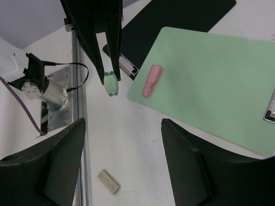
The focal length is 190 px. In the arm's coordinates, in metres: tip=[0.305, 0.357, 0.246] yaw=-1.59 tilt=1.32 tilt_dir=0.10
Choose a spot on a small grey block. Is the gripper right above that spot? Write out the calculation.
Small grey block: at (109, 181)
Going straight down, the gripper lands at: (179, 158)
Offset right in the picture ≈ -0.152 m
Offset up in the picture ≈ -0.039 m
Picture right, in the arm's axes = (cos(yaw), sin(yaw)) = (cos(-1.59), sin(-1.59)) = (-0.019, -1.000)
Picture up, in the arm's axes = (-sin(yaw), cos(yaw)) = (1.000, -0.019)
Move = offset right · picture right + offset up · picture up = -0.152 · (-0.019, -1.000) + (-0.039) · (1.000, -0.019) = (-0.036, 0.153) m
Target = tip + move = (0.305, 0.357) + (-0.036, 0.153) = (0.269, 0.510) m
Distance to move = √((-0.036)² + 0.153²) = 0.157 m
Lined up (within 0.02 m)? 0.157 ≥ 0.02, so no
